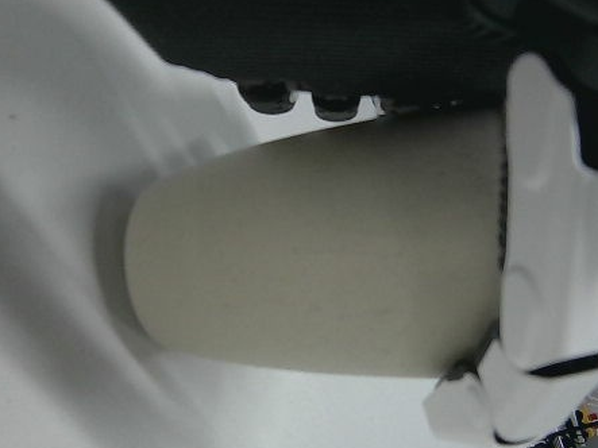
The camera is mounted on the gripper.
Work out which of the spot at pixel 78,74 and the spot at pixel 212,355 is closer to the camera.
The nearer one is the spot at pixel 212,355.
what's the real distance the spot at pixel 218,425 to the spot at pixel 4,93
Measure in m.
Estimated: 0.120 metres.
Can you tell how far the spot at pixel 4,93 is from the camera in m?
0.170 metres.
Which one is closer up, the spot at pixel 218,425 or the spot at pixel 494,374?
That's the spot at pixel 494,374.
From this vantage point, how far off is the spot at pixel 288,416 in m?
Looks like 0.252 metres.
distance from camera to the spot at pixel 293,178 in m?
That's 0.131 metres.
